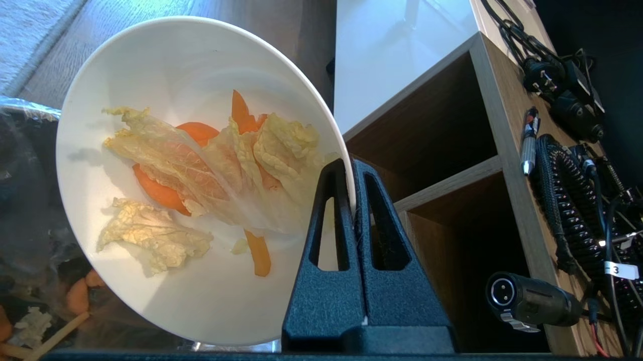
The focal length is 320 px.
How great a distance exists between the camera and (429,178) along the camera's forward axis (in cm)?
67.3

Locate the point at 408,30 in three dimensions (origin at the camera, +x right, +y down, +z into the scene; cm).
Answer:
(15.1, -27.5, 58.0)

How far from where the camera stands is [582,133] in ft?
1.432

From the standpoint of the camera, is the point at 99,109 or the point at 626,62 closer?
the point at 99,109

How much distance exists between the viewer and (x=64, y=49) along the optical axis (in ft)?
1.745

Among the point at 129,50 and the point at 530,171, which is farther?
the point at 530,171

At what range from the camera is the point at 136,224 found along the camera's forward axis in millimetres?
147

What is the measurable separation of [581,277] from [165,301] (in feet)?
1.024

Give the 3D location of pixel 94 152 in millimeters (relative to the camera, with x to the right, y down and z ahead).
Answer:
(-99, -13, 137)

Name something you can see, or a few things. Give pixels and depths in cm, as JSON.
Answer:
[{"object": "white dish", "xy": [165, 300], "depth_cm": 14.0}]

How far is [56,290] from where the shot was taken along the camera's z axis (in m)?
0.310

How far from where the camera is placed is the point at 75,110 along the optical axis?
123 millimetres

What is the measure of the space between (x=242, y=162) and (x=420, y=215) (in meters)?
0.345

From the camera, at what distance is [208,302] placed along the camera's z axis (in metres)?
0.145

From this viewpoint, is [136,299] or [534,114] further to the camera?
[534,114]

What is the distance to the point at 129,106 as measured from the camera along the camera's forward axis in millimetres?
137

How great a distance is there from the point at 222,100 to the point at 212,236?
0.067 meters

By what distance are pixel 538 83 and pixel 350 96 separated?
1.176 ft
